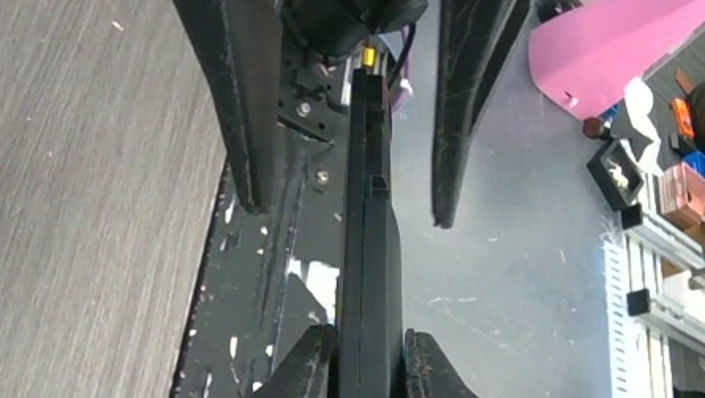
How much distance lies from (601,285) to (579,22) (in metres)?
0.29

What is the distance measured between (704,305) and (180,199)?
0.71m

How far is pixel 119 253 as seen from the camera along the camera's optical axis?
420 mm

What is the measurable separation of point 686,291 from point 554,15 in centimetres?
38.2

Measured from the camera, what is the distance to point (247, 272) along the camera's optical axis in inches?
18.46

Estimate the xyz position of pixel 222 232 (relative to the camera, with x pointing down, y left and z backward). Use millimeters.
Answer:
(24, 88, -469)

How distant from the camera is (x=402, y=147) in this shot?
615mm

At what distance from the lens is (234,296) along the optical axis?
0.46 metres

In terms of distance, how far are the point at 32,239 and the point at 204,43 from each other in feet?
0.88

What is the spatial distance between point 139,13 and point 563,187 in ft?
1.59

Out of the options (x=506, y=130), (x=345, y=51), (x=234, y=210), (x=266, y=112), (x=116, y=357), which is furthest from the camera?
(x=506, y=130)

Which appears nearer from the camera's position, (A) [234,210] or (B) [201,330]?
(B) [201,330]

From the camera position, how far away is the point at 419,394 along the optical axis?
3.88 inches

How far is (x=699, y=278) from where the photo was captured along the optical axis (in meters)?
0.86

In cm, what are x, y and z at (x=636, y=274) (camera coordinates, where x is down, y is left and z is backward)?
(9.0, -33.8, -79.4)

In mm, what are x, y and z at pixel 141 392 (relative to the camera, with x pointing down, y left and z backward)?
(114, 123, -396)

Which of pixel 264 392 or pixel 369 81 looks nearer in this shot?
pixel 264 392

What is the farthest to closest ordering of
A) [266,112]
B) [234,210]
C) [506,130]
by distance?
[506,130] → [234,210] → [266,112]

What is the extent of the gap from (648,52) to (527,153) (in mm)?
169

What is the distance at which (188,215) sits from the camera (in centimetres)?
45.9

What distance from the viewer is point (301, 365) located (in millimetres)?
113

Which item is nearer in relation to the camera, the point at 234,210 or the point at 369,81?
the point at 369,81

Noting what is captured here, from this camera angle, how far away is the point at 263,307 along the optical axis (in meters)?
0.47
